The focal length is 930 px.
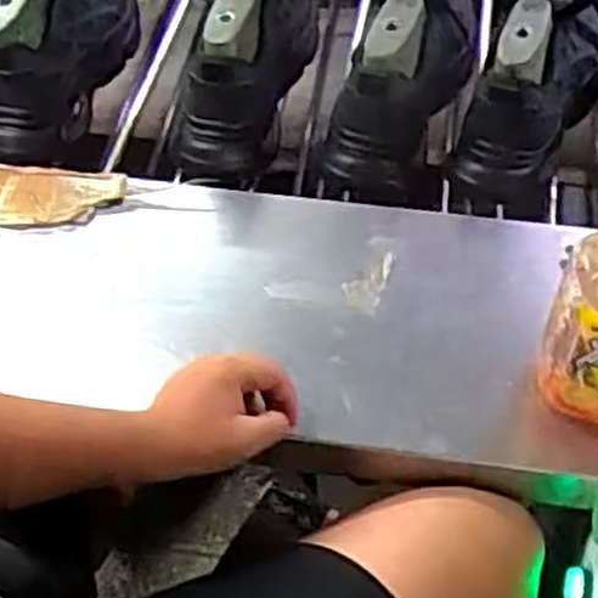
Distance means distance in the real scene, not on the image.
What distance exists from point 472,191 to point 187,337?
322 mm

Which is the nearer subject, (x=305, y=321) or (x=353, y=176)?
(x=305, y=321)

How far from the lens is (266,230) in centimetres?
83.1

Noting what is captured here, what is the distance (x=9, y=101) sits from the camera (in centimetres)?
92.5

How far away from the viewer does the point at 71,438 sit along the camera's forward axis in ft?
2.009

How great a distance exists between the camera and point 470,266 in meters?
0.804

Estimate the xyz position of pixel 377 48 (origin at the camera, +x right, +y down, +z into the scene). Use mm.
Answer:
(71, -227, 835)

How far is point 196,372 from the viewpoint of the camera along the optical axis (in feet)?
2.179

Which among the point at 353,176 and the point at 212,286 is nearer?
the point at 212,286

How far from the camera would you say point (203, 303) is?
0.778 m

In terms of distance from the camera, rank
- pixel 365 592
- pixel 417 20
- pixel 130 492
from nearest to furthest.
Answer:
1. pixel 365 592
2. pixel 417 20
3. pixel 130 492

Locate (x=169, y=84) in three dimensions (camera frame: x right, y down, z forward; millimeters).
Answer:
(-216, -358, 1552)

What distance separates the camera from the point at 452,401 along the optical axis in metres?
0.726

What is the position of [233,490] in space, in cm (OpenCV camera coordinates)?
(-10.3, 30.4, 151.3)

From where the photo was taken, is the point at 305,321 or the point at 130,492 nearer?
the point at 305,321

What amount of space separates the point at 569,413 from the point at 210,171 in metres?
0.417

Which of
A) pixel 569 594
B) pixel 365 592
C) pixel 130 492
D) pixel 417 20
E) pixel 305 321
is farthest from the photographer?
pixel 130 492

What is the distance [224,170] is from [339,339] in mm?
240

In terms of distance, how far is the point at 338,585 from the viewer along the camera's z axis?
0.620 metres

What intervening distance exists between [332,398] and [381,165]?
261 mm

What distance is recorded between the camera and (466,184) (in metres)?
0.894

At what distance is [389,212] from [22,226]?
32.9 centimetres

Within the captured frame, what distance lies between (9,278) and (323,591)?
15.21 inches
